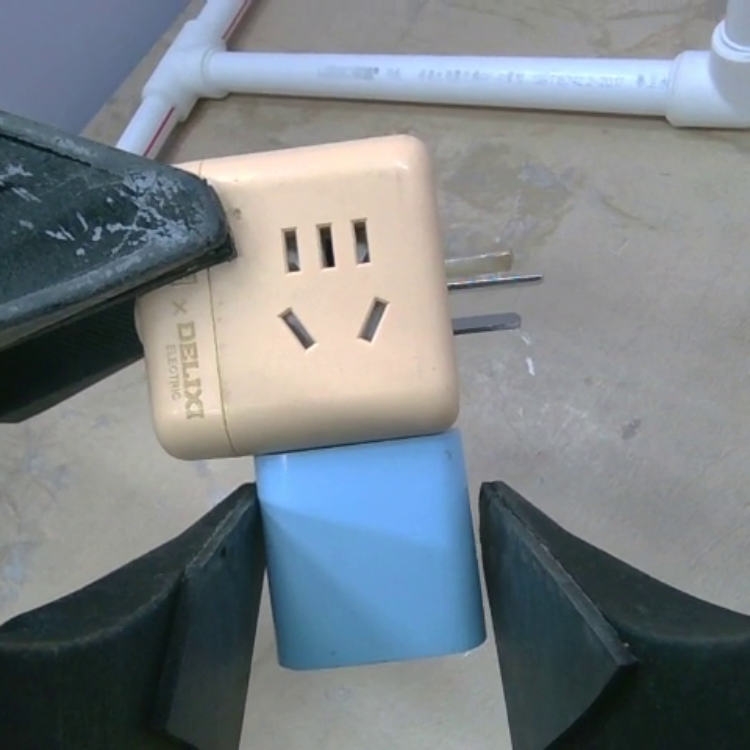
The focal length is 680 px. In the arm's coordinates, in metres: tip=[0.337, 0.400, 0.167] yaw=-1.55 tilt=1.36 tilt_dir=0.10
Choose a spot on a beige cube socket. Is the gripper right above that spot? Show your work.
Beige cube socket: pixel (299, 339)
Where the gripper would land: (374, 504)
Error right in the picture ≈ 0.002 m
Error up in the picture ≈ 0.017 m
Picture right, in the arm's axes = (cos(yaw), sin(yaw)) = (cos(-1.55), sin(-1.55)) = (0.021, -1.000)
Picture up, in the arm's axes = (-sin(yaw), cos(yaw)) = (1.000, 0.021)
Move = error right · picture right + error up · picture up = 0.002 · (0.021, -1.000) + 0.017 · (1.000, 0.021) = (0.017, -0.002) m
Target = tip + move = (0.337, 0.400) + (0.017, -0.002) = (0.354, 0.398) m
Length of the move = √(0.017² + (-0.002)²) = 0.017 m
Lined up (within 0.02 m)? 0.017 < 0.02, so yes
